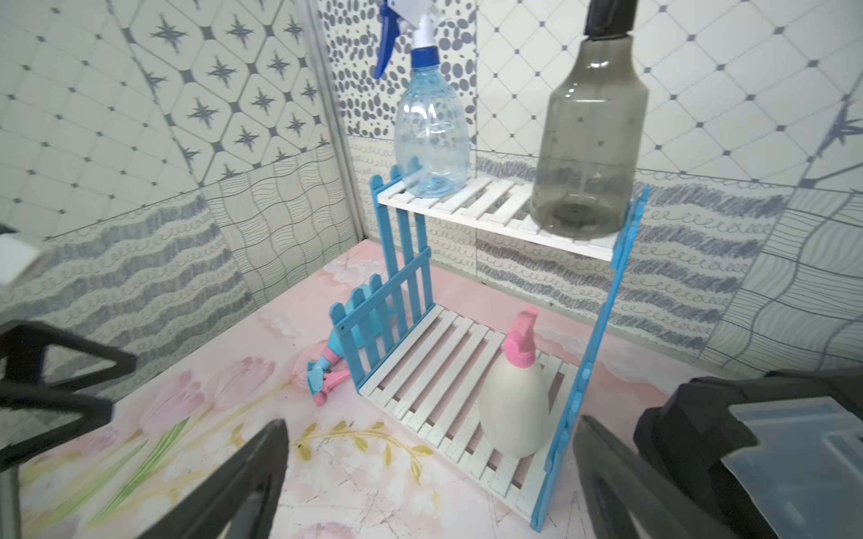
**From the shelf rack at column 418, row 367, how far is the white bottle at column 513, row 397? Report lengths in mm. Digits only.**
203

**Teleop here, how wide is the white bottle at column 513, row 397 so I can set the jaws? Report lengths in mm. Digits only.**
67

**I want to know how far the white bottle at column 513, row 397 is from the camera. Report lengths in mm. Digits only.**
326

